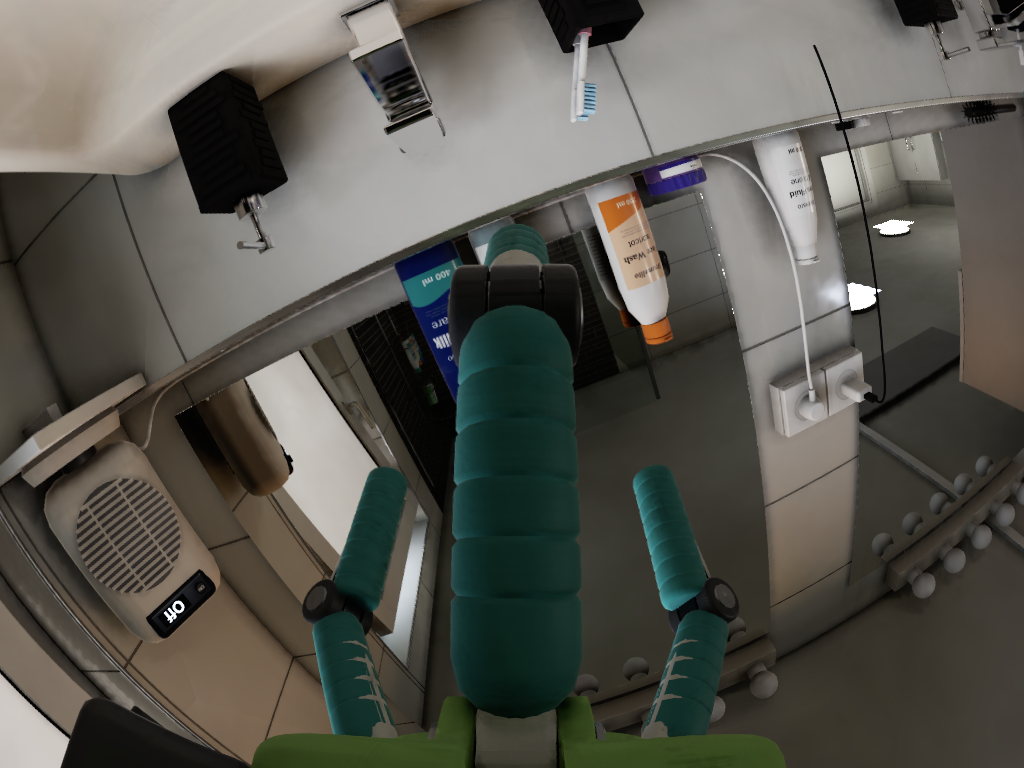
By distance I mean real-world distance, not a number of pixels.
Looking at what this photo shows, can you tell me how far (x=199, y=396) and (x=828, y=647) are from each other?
1.43m

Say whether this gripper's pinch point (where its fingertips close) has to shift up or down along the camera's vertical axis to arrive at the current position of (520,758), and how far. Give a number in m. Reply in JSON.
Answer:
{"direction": "down", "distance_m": 0.023}

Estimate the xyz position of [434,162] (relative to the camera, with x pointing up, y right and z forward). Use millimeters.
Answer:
(227, -79, 437)

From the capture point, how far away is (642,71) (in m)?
0.41

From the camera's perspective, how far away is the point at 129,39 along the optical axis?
23.4 centimetres

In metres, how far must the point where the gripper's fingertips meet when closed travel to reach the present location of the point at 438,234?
0.38

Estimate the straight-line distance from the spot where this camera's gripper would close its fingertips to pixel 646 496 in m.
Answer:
0.04

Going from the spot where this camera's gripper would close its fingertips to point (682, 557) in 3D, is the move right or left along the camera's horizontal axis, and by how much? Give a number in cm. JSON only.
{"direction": "right", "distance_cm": 4.4}

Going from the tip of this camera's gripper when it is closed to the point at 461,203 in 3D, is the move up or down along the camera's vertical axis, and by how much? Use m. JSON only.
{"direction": "up", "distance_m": 0.198}

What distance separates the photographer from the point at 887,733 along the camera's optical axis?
0.56 m

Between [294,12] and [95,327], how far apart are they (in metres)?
0.49

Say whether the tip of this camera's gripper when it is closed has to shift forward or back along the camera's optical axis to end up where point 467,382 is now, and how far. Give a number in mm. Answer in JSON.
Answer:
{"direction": "back", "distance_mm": 81}

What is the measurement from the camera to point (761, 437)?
670 mm

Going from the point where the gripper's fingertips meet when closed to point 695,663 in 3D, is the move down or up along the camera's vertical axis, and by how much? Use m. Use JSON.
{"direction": "down", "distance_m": 0.051}

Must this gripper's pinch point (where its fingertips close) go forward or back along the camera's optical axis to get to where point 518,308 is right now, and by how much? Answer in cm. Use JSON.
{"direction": "back", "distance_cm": 7.9}

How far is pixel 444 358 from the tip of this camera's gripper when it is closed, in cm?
39.5

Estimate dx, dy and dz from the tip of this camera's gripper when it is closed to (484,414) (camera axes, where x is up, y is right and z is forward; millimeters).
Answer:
(10, -5, -84)

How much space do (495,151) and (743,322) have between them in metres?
0.41

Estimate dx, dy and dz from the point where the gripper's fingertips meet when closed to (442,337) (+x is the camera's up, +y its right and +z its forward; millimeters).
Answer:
(64, -78, 375)

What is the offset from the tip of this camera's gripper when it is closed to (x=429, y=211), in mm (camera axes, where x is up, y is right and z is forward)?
(190, -87, 322)
